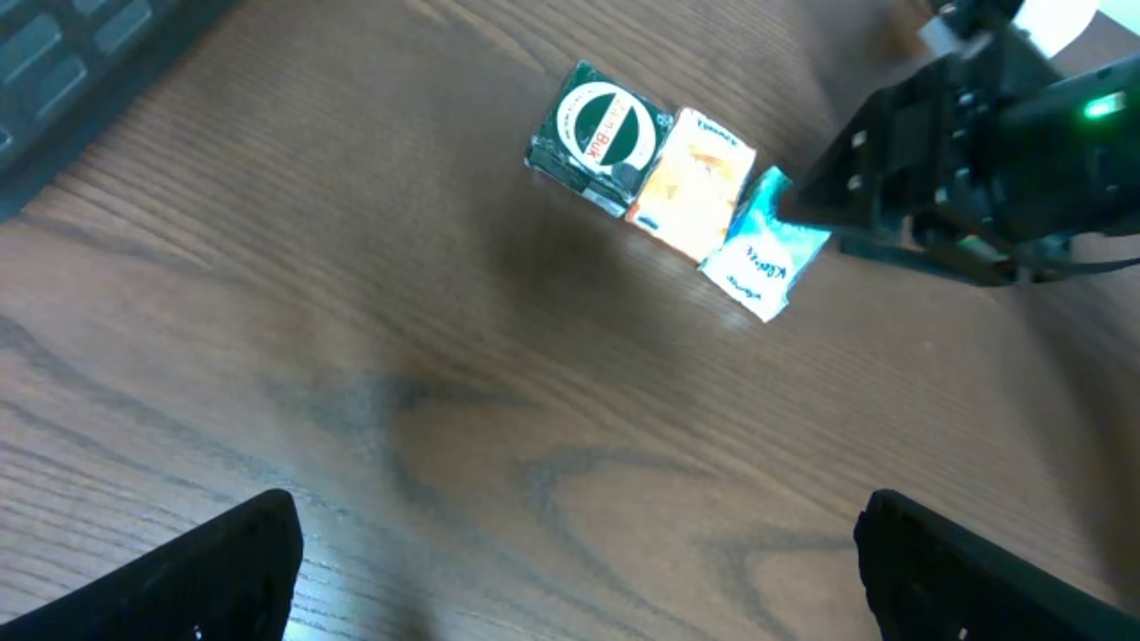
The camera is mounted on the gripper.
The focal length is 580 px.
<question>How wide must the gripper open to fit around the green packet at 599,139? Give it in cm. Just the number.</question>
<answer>6.1</answer>
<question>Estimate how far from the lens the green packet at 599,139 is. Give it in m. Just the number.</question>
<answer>0.306</answer>
